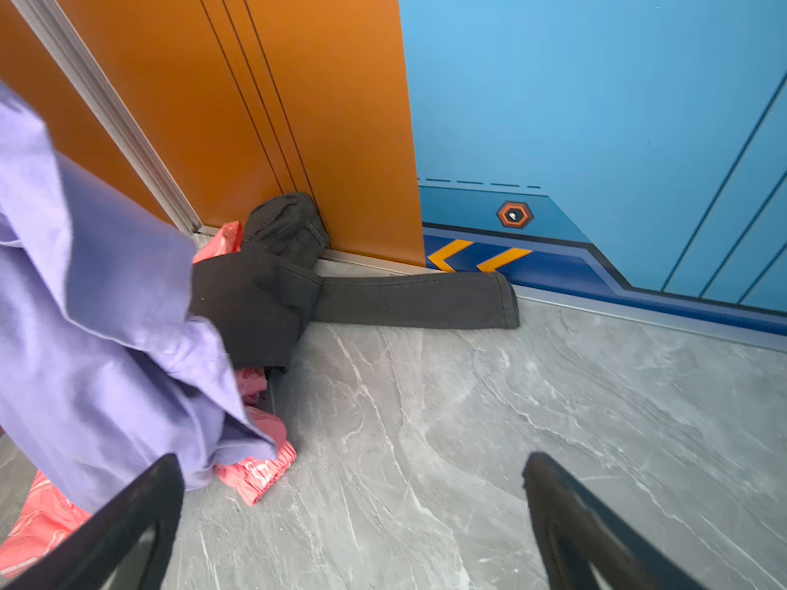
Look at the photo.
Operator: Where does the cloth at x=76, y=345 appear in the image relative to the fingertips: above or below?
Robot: above
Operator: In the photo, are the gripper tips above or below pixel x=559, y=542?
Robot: above
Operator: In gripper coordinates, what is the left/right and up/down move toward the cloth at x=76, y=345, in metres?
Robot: left: 0.200 meters; down: 0.070 meters
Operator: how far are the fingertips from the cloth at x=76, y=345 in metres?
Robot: 0.256 meters
